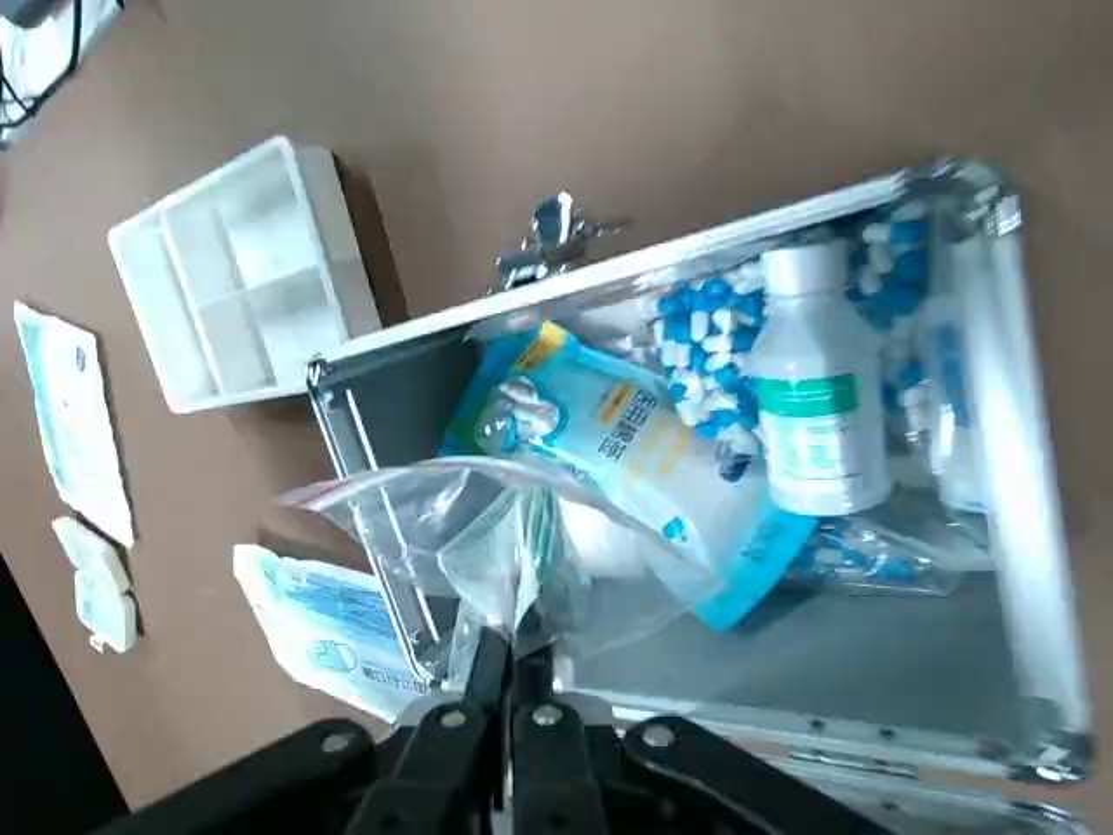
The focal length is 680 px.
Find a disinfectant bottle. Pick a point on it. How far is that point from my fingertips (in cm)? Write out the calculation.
Where the fingertips would meet: at (521, 656), depth: about 15.6 cm
Disinfectant bottle: at (818, 355), depth: about 23.6 cm
Ahead = object depth - fingertip depth = 23.6 - 15.6 = 8.0 cm
Right of the fingertips: about 10.0 cm
Down from the fingertips: about -7.7 cm
Straight-line distance = sqrt(ahead^2 + right^2 + down^2) = sqrt(8.0^2 + 10.0^2 + (-7.7)^2) = 14.9 cm
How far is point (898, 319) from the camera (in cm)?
24.0
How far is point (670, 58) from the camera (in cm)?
28.3
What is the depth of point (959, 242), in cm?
14.8
